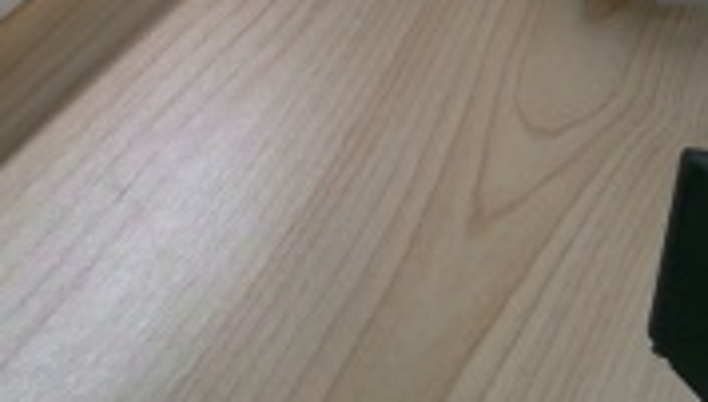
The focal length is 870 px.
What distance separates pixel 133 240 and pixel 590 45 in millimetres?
122

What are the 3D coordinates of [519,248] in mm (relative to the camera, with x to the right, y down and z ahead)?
(32, 9, 186)

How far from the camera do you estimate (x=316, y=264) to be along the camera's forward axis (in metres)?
0.173

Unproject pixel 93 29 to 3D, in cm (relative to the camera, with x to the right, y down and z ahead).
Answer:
(-6.0, -3.9, 19.0)

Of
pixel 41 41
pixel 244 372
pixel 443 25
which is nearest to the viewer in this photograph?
pixel 244 372

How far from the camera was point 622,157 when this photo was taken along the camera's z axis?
0.204 metres

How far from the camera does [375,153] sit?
190mm

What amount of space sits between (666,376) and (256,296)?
0.078 m

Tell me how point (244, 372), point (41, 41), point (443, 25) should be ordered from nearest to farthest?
point (244, 372)
point (41, 41)
point (443, 25)

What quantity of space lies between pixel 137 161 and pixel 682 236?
0.111 m

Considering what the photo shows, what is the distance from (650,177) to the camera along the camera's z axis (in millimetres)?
203

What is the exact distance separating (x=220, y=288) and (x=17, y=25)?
7.9 centimetres

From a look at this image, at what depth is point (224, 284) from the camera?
166 mm

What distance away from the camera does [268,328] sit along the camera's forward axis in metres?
0.164

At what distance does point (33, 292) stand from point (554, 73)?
0.130 metres

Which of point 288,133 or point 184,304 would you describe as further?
point 288,133

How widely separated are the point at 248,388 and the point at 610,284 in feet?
0.252

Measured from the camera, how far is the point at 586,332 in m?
0.179

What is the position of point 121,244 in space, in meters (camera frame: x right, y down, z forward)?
(-0.046, 0.009, 0.165)

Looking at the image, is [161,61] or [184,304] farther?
[161,61]

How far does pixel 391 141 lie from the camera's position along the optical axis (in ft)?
0.631

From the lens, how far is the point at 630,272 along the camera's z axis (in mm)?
189
